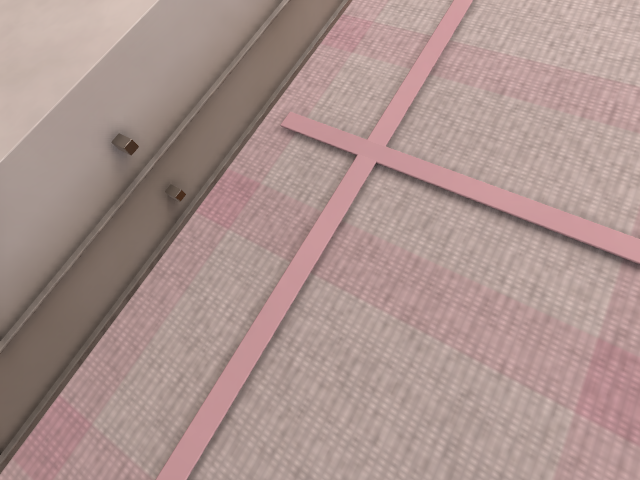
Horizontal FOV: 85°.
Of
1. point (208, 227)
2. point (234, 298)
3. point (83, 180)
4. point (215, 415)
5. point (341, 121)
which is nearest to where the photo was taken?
point (215, 415)

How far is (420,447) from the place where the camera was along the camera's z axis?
0.189m

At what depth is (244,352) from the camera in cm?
21.8

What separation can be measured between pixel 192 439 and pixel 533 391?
19.6cm

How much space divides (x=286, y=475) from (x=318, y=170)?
20.0 centimetres

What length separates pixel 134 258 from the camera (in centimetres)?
68.0

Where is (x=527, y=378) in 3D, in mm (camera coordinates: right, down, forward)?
(116, 77, 194)

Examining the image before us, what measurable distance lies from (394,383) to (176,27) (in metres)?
0.610

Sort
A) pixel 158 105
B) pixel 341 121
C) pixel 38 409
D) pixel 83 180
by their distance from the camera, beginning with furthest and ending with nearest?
pixel 38 409
pixel 158 105
pixel 83 180
pixel 341 121

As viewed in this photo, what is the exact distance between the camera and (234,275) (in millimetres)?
244

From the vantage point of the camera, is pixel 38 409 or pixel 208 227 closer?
pixel 208 227

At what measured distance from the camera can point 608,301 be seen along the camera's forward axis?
0.666 ft

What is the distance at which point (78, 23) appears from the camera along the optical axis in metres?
0.514

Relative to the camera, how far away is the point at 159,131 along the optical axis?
0.606 meters

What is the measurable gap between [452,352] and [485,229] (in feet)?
0.276

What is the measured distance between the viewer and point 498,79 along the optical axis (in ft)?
0.906

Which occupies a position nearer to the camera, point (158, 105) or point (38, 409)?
point (158, 105)

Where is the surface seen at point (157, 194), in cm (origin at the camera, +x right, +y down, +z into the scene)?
(-31.0, -8.7, 66.1)

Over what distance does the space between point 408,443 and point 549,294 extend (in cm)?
12.1

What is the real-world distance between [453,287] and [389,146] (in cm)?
11.7

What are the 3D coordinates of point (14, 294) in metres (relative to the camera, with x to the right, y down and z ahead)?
(-0.448, 0.080, 0.508)

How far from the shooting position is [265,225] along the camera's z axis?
10.08 inches

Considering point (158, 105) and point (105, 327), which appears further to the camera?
point (105, 327)
